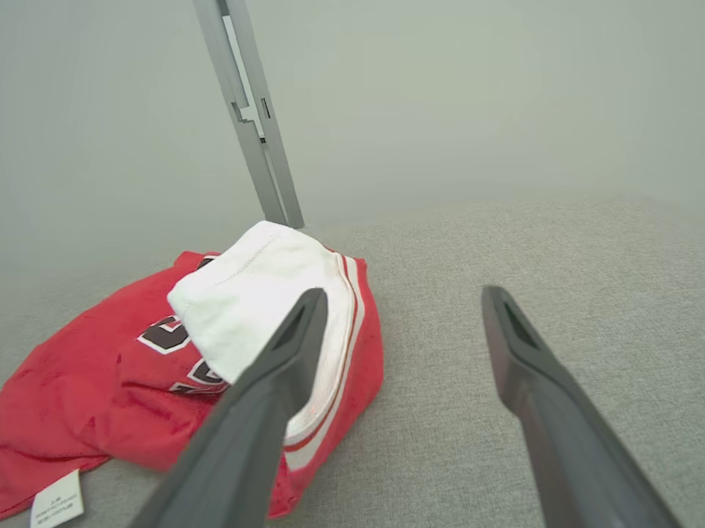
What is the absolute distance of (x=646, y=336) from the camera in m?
0.249

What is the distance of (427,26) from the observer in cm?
64.4

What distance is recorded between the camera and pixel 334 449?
226 millimetres

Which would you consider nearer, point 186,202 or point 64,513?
point 64,513

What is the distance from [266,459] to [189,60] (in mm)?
780

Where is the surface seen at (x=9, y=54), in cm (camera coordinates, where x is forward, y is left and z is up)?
(70.0, 59.4, 36.5)

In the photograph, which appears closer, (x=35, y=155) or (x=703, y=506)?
(x=703, y=506)

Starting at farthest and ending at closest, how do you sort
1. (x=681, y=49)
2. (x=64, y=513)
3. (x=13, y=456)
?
(x=681, y=49) > (x=13, y=456) > (x=64, y=513)

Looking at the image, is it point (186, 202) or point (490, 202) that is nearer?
point (490, 202)

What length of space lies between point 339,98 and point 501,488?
2.206 ft

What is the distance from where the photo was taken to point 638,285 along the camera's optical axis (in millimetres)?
296

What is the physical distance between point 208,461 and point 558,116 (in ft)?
2.718

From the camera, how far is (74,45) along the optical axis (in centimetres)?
69.0

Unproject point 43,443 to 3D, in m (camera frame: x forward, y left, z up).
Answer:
(0.255, 0.195, -0.114)

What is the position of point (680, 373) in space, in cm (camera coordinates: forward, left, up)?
(22.1, -20.6, -6.9)

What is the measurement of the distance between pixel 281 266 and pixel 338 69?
1.827 feet

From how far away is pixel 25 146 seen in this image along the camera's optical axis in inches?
30.72

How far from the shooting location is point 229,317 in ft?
0.723

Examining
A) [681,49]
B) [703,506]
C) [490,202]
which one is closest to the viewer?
[703,506]

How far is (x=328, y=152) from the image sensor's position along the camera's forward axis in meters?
0.760

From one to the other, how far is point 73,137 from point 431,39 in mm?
685

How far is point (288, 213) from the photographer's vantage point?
32.72 inches

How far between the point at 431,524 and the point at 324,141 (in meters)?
0.677
